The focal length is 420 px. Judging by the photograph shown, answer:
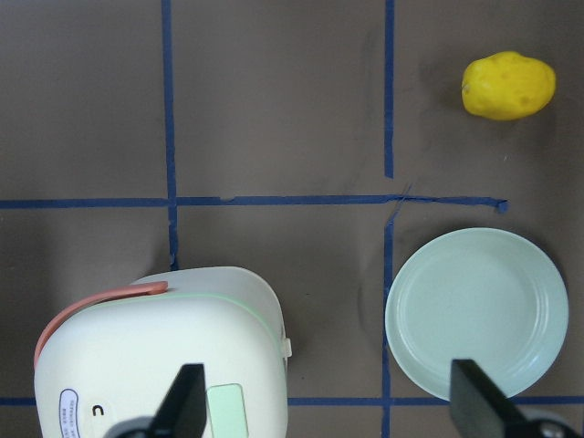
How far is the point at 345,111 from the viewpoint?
0.467 m

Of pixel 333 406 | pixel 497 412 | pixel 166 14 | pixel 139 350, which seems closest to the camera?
pixel 497 412

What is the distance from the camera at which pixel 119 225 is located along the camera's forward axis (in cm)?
48.3

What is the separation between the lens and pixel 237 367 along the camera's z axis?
310 millimetres

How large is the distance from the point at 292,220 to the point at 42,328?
0.324 meters

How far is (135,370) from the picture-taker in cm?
31.0

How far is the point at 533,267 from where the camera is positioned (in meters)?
0.464

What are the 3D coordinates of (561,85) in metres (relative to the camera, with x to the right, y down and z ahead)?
(0.290, -0.144, 0.460)

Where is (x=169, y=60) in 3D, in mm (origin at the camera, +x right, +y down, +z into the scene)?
(-141, -172, 464)

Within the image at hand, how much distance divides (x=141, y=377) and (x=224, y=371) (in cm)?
6.1

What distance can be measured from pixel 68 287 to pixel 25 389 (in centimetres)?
14.2

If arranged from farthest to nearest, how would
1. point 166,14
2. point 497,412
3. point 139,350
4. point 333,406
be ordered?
1. point 333,406
2. point 166,14
3. point 139,350
4. point 497,412

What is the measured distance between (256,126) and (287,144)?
0.040 m

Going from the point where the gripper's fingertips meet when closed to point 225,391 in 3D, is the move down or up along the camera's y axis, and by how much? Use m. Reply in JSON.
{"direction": "down", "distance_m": 0.069}

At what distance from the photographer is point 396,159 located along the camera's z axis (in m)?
0.471

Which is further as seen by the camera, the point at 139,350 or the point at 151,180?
the point at 151,180

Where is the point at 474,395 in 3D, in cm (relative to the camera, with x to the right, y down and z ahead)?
(5.4, 5.4, 12.7)

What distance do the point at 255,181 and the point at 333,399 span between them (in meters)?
0.272

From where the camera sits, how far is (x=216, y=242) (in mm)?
483

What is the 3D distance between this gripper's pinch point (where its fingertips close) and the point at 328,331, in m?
0.340

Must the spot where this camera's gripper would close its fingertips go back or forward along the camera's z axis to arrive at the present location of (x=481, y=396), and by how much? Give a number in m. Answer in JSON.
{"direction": "back", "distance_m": 0.037}

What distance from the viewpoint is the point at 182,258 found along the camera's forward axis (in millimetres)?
485

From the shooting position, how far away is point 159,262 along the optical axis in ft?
1.595

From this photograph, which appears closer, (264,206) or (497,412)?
(497,412)

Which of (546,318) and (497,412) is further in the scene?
(546,318)

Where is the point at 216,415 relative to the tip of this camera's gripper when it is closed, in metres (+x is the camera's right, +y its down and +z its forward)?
(-0.071, 0.088, 0.152)

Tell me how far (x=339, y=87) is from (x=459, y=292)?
265 mm
